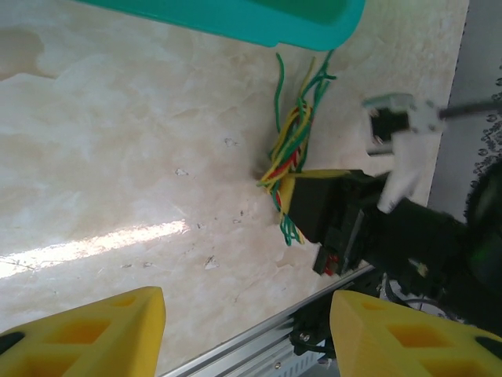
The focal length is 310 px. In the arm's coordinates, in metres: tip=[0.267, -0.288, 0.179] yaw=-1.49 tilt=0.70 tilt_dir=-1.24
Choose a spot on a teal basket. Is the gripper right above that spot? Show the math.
Teal basket: pixel (319, 25)
Going straight down, the gripper lands at: (101, 186)
Error right in the image ≈ 0.090 m
Error up in the image ≈ 0.096 m
Image right, in the arm's axes = (cos(yaw), sin(yaw)) = (cos(-1.49), sin(-1.49)) = (0.081, -0.997)
Image up, in the arm's axes = (-sin(yaw), cos(yaw)) = (0.997, 0.081)
Move = error right * image right + error up * image up = 0.090 * (0.081, -0.997) + 0.096 * (0.997, 0.081) = (0.103, -0.082) m
Target = tip + move = (0.267, -0.288) + (0.103, -0.082) = (0.370, -0.370) m
Length of the move = sqrt(0.103^2 + (-0.082)^2) = 0.132 m
Lined up (within 0.02 m)? 0.132 >= 0.02, so no
